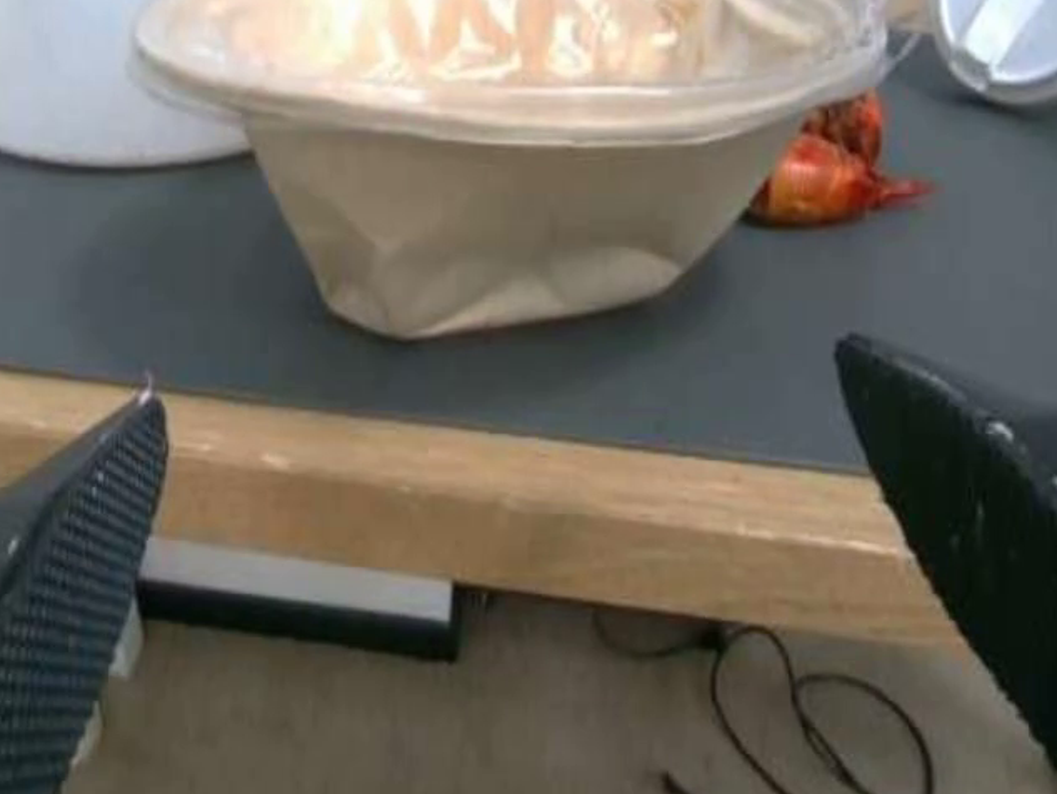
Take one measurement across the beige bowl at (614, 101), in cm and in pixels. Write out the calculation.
True size ≈ 16.1 cm
Endpoints: (254, 154), (887, 61)
Apparent size = √((887 − 254)² + (154 − 61)²) = 640 px
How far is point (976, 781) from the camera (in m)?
1.059
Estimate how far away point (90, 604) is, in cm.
9.5
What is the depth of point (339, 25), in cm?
25.8
